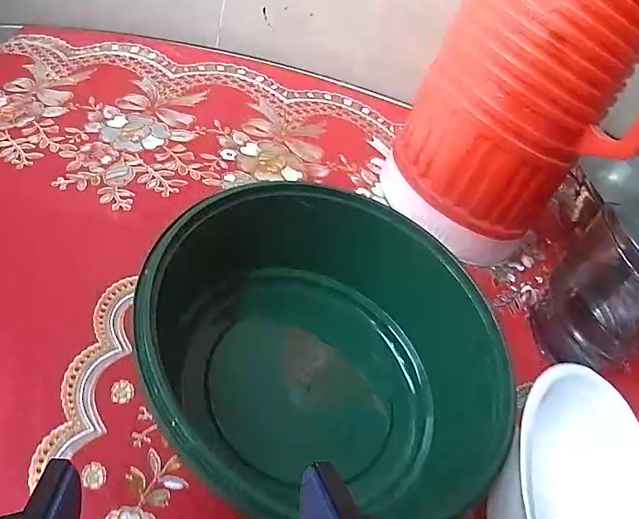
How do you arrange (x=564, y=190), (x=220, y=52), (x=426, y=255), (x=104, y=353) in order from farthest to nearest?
(x=220, y=52), (x=564, y=190), (x=426, y=255), (x=104, y=353)

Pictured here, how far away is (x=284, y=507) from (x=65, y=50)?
0.441 m

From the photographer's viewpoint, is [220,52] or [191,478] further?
[220,52]

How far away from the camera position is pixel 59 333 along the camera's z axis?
8.87 inches

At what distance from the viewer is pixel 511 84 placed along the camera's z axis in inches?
11.14

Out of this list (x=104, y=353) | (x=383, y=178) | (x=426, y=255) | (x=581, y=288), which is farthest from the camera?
(x=383, y=178)

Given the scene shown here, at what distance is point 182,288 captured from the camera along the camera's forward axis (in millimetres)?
225

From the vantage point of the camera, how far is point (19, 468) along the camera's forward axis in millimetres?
176

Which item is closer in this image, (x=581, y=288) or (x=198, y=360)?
(x=198, y=360)

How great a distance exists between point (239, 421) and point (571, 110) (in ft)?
0.868

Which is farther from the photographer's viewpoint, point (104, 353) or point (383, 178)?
point (383, 178)

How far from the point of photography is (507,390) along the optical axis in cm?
22.0

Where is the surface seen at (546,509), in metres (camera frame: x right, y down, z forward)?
(0.141, 0.132, 0.251)

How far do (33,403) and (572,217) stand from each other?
1.469 ft

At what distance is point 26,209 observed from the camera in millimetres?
271

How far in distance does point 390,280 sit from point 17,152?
10.16 inches

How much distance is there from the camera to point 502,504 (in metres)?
0.204

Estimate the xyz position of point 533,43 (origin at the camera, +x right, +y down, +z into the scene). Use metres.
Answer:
(0.130, -0.128, 0.262)

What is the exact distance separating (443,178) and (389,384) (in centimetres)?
14.8

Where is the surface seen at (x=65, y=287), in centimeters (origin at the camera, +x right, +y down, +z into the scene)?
(-13.2, 1.2, 24.4)

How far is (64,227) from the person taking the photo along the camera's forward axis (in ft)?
0.887

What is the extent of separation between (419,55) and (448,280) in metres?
0.309

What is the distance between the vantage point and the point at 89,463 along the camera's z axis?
188 mm
